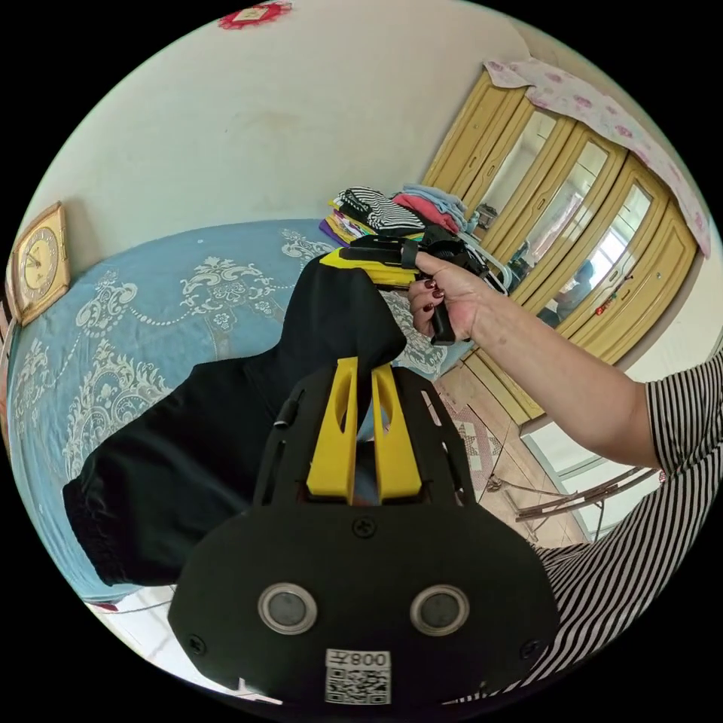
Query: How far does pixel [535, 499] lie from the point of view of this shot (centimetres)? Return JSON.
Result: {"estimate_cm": 114.2}
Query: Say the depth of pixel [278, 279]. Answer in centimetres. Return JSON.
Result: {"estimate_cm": 61.4}
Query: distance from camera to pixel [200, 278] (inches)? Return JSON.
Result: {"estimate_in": 19.6}
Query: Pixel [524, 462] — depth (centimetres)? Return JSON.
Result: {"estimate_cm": 133.3}
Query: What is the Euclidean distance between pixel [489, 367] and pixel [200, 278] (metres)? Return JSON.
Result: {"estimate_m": 1.885}
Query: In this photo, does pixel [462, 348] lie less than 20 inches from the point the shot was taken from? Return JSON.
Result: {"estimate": false}
